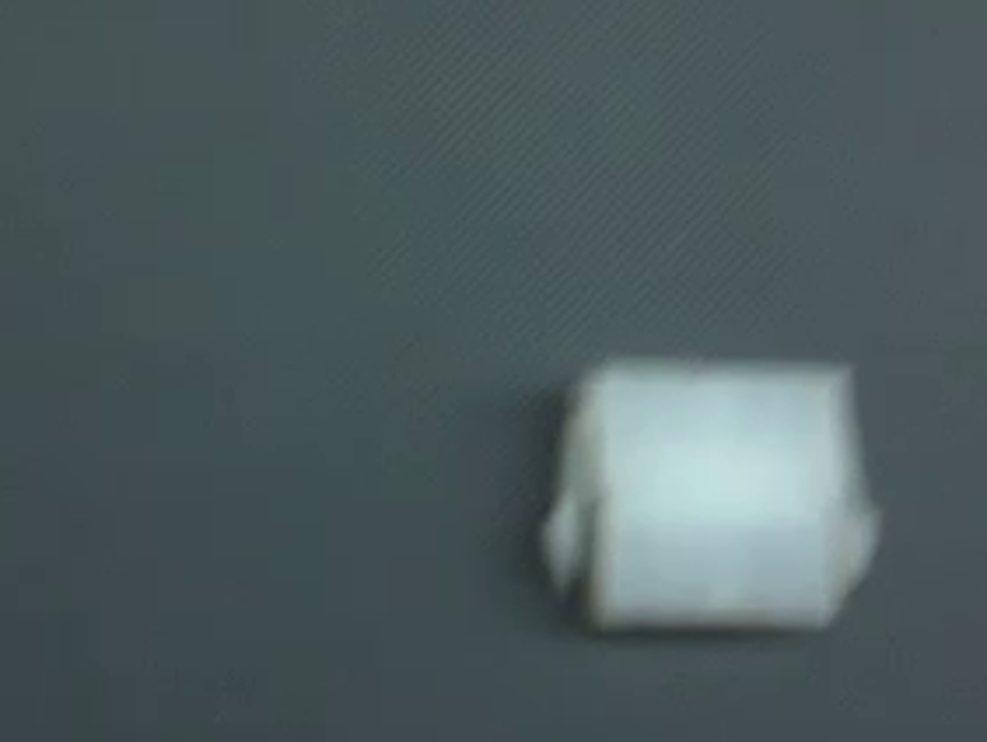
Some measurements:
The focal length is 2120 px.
the terminal span across: 3.2 centimetres.
Euclidean distance the terminal seen at (708, 498) to the mat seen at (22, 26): 8.3 centimetres.
